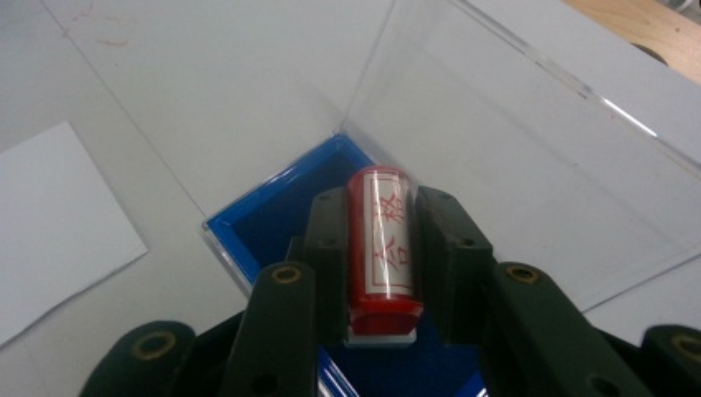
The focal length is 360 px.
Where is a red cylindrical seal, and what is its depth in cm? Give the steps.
Position in the image: (381, 248)
Endpoints: (385, 167), (385, 343)
Size in pixels = 343 − 167 = 176 px
Actual size ≈ 4.8 cm
Distance from the camera = focal length × actual size ÷ size in pixels = 360 × 4.8 ÷ 176 = 9.8 cm
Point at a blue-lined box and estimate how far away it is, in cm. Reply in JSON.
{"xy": [273, 217], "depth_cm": 16.9}
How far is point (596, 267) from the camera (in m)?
0.180
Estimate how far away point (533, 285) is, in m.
0.067
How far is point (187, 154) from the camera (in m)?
0.201
